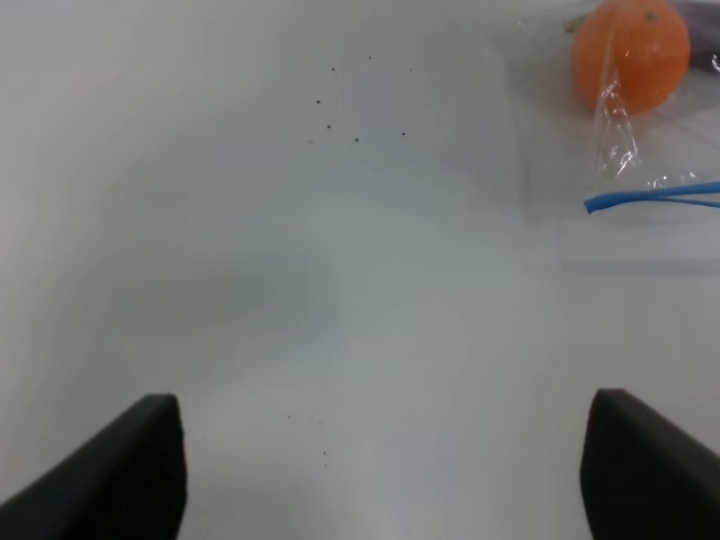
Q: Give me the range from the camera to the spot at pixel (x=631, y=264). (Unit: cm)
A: Approximately 33 cm.
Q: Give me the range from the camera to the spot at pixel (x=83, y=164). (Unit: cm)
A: Approximately 35 cm.
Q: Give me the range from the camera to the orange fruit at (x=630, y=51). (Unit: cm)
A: Approximately 33 cm.
